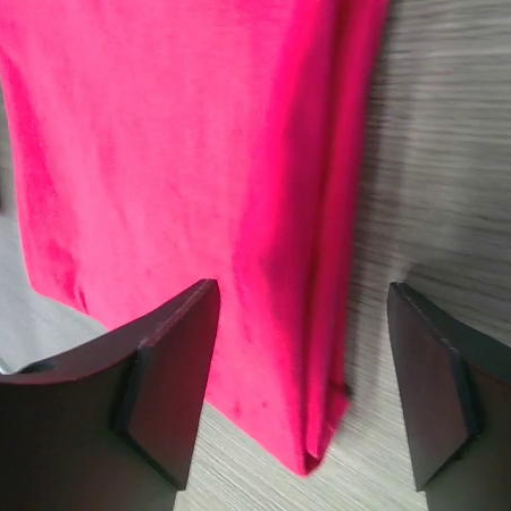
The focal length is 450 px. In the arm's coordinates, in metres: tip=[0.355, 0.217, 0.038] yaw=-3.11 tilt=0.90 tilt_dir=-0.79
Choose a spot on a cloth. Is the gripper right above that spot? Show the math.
Cloth: pixel (185, 102)
Where the gripper would land: (301, 291)
Error right in the picture ≈ -0.054 m
Error up in the picture ≈ 0.062 m
Picture right, in the arm's axes = (cos(yaw), sin(yaw)) = (cos(-3.11), sin(-3.11)) = (-1.000, -0.032)
Picture up, in the arm's axes = (-sin(yaw), cos(yaw)) = (0.032, -1.000)
Move = error right × picture right + error up × picture up = -0.054 × (-1.000, -0.032) + 0.062 × (0.032, -1.000) = (0.056, -0.060) m
Target = tip + move = (0.355, 0.217) + (0.056, -0.060) = (0.411, 0.157) m
Length of the move = √(0.056² + (-0.060)²) = 0.082 m
Lined up (within 0.02 m)? 0.082 ≥ 0.02, so no
